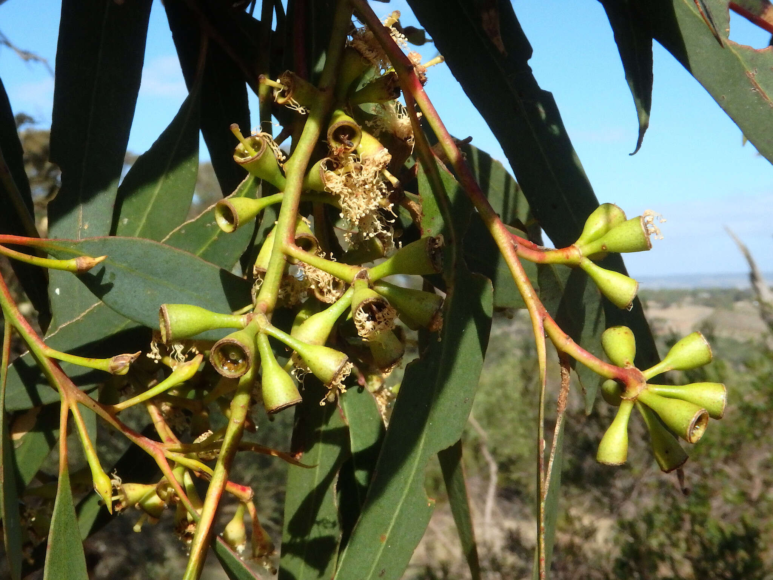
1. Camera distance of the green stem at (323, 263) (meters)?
0.179 m
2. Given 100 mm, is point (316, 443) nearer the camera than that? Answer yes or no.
no
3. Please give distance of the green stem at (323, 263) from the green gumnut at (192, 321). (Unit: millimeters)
26 mm
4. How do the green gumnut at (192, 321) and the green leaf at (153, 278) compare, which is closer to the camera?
the green gumnut
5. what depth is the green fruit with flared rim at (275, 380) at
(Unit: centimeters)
16.3 cm
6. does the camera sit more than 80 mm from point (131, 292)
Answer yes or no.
yes
